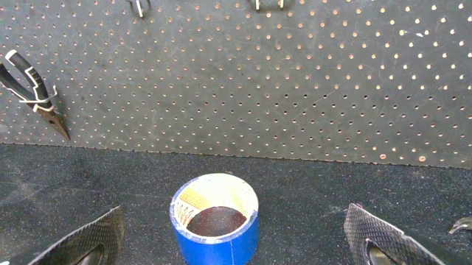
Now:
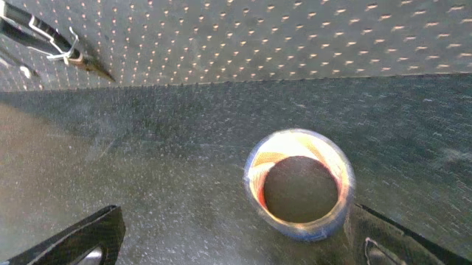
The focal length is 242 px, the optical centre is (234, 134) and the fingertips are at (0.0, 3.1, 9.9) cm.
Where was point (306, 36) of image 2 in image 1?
[236, 120]
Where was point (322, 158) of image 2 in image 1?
[240, 205]
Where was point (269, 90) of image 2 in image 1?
[206, 161]
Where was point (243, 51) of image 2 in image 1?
[190, 126]
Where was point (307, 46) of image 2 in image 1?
[237, 128]
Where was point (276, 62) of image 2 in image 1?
[215, 138]
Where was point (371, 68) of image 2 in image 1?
[282, 151]
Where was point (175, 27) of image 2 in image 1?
[142, 99]
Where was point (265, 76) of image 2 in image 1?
[205, 150]
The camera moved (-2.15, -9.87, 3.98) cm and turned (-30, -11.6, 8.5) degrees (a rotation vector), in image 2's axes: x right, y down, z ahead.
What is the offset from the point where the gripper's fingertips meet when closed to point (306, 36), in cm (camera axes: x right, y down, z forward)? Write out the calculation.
Same point in image 1: (236, 120)
Lens distortion: small
Without the rotation = (236, 120) rotated by (30, 11.6, -8.5) degrees = (279, -32)
Parallax in y = -32 - 36 = -68 px
Pixels from centre = -32 - 134 = -166 px
Depth = (focal length * move down - pixels from centre * move ahead) / parallax = (242 * (-9.87) - (-166) * 3.98) / (-68) = (-2388.54 - (-660.68)) / (-68) = -1727.86 / (-68) = 25.4 cm
Right of the camera = (x - centre x) * depth / focal length = (306 - 234) * 25.4 / 242 = 7.6 cm
Down from the camera = (y - centre y) * depth / focal length = (36 - 134) * 25.4 / 242 = -10.3 cm
Offset = (right, down, depth) - fingertips = (7.6, -10.3, 25.4) - (0.0, 3.1, 9.9) = (7.6, -13.4, 15.5) cm
If I closed now, would that point be between the fingertips? no
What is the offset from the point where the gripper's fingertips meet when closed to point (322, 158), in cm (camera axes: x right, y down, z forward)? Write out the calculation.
Same point in image 1: (240, 205)
Lens distortion: small
Without the rotation = (240, 205) rotated by (30, 11.6, -8.5) degrees = (292, 70)
Parallax in y = 70 - 158 = -88 px
Pixels from centre = 70 - 134 = -64 px
Depth = (focal length * move down - pixels from centre * move ahead) / parallax = (242 * (-9.87) - (-64) * 3.98) / (-88) = (-2388.54 - (-254.72)) / (-88) = -2133.82 / (-88) = 24.2 cm
Right of the camera = (x - centre x) * depth / focal length = (322 - 234) * 24.2 / 242 = 8.8 cm
Down from the camera = (y - centre y) * depth / focal length = (158 - 134) * 24.2 / 242 = 2.4 cm
Offset = (right, down, depth) - fingertips = (8.8, 2.4, 24.2) - (0.0, 3.1, 9.9) = (8.8, -0.7, 14.3) cm
If I closed now, would that point be between the fingertips? no
